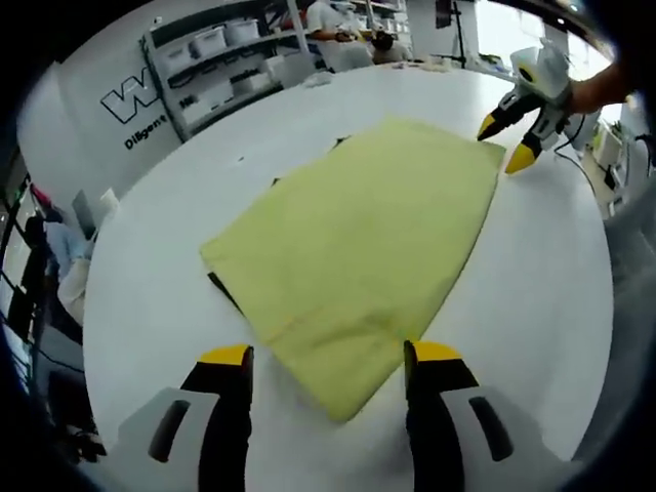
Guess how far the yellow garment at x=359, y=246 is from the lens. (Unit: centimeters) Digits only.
17
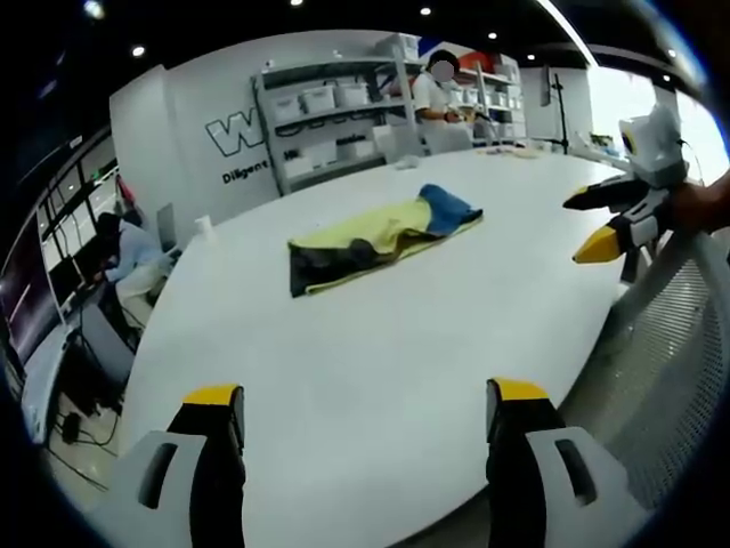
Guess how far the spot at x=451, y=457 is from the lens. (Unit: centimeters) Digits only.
13
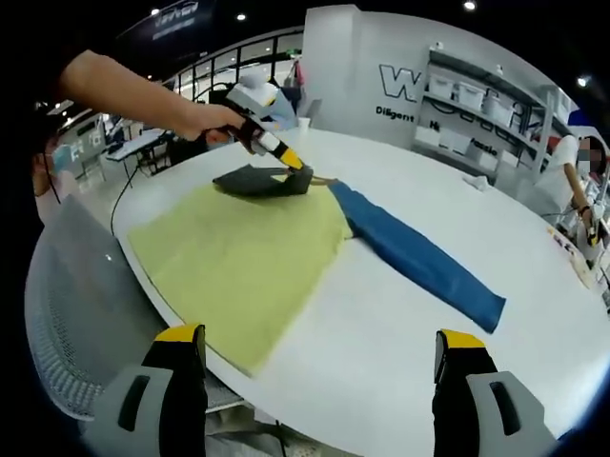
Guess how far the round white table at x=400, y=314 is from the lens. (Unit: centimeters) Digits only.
22
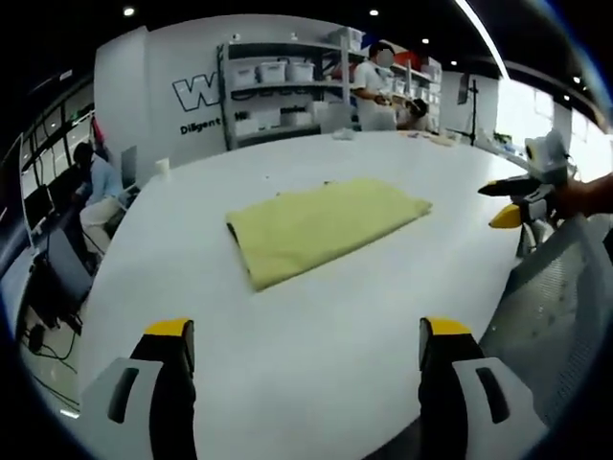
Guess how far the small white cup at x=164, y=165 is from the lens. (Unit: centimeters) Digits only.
70
